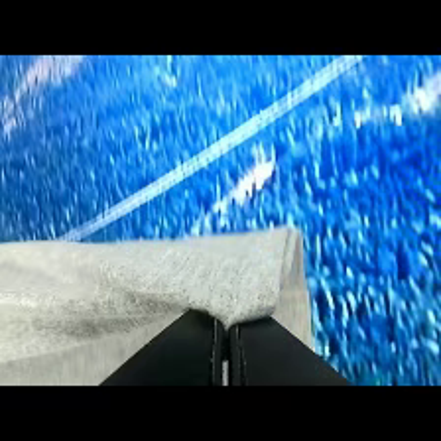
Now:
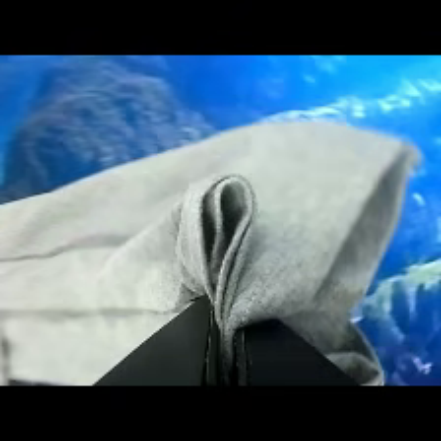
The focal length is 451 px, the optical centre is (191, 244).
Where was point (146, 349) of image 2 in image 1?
on the gripper
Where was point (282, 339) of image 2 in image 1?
on the gripper
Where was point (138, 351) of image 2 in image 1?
on the gripper
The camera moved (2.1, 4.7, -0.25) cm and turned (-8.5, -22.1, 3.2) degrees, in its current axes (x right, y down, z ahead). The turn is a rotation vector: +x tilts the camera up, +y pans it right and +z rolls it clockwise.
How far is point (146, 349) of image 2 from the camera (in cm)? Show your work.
Match in image 1: it moves with the camera, so can't triangulate
Depth ≈ 12.1 cm
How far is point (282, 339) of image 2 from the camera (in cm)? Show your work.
Match in image 1: it moves with the camera, so can't triangulate
Depth ≈ 12.7 cm
